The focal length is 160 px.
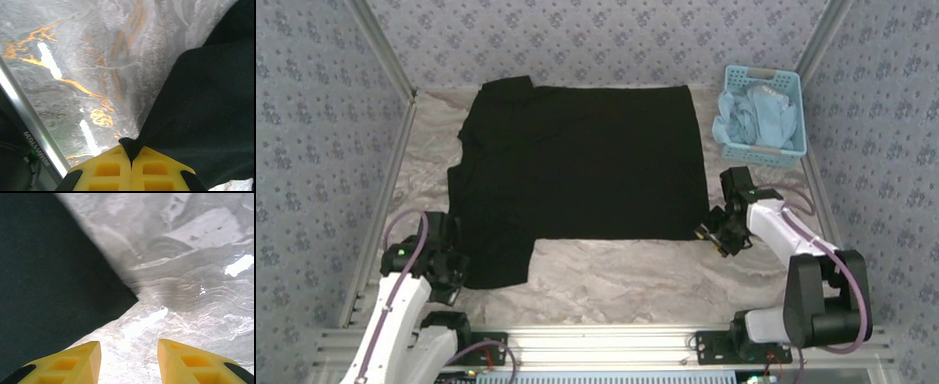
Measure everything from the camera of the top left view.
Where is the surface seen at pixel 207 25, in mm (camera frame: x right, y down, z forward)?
(71, -63, 139)

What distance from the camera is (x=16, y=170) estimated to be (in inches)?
4.99

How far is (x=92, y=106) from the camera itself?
0.149 metres

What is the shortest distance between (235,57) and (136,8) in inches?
4.13

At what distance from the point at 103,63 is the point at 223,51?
11.5 cm

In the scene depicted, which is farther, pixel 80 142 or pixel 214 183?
pixel 214 183

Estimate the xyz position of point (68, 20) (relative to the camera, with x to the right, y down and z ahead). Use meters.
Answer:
(-0.048, -0.060, 0.123)

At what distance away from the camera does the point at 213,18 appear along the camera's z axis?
0.138 meters

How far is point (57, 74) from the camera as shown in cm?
13.5

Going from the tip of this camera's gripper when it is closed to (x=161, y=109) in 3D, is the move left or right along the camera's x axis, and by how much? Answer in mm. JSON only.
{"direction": "right", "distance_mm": 32}

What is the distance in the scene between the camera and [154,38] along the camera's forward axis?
0.137 metres

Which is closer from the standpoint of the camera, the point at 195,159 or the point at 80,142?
the point at 80,142

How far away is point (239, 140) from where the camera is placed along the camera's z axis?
174 mm

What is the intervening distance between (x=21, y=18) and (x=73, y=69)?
0.054 metres

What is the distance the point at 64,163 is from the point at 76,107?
0.221ft

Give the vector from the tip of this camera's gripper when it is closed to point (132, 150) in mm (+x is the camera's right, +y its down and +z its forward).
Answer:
(0, -7, -12)

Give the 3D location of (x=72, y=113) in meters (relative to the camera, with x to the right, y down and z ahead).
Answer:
(-0.054, 0.017, 0.149)

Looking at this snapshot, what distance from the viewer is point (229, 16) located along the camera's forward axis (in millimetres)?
139

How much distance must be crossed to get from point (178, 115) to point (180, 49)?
6.7cm

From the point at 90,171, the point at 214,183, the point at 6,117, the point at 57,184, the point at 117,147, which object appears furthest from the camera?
the point at 214,183

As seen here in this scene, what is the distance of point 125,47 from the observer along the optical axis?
13.6 centimetres

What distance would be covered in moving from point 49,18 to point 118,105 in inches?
3.66

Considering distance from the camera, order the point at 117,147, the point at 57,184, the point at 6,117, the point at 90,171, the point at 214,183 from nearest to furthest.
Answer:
the point at 90,171, the point at 117,147, the point at 6,117, the point at 57,184, the point at 214,183

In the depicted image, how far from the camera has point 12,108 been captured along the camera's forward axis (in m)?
0.142

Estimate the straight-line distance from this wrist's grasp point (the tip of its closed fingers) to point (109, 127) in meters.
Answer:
0.069

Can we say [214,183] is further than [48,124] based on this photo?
Yes

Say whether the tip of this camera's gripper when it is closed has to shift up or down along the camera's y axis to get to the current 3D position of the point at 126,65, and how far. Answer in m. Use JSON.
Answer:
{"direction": "up", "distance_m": 0.063}
